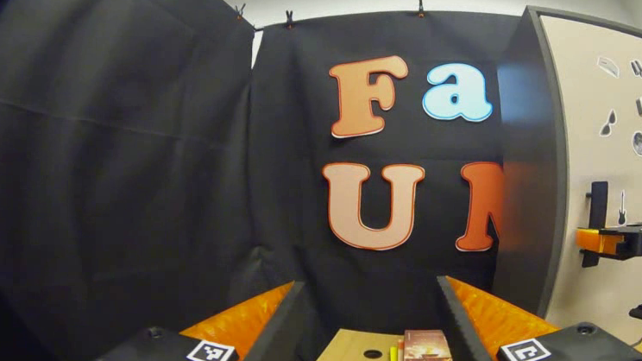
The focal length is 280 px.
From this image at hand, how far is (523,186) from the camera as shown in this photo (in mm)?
461

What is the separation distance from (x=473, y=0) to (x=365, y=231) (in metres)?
1.845

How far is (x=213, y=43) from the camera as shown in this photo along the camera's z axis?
30.56 inches

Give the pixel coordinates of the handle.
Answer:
(595, 219)

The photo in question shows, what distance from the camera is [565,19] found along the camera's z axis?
26.9 cm

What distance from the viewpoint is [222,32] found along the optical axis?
0.805m

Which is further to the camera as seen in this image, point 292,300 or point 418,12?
point 418,12

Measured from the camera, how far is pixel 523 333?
0.068 metres

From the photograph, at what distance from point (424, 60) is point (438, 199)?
526 millimetres

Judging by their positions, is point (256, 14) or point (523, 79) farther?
point (256, 14)

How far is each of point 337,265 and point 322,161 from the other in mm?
404

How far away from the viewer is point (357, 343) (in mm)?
775

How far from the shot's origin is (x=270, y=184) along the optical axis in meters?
0.924

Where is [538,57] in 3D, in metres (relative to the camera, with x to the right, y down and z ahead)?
(0.373, -0.243, 0.326)

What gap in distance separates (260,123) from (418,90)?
0.548 meters

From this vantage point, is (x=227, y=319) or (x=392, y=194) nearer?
(x=227, y=319)

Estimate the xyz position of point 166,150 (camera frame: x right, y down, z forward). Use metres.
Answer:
(-0.410, -0.077, 0.643)

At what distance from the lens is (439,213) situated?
2.508 ft
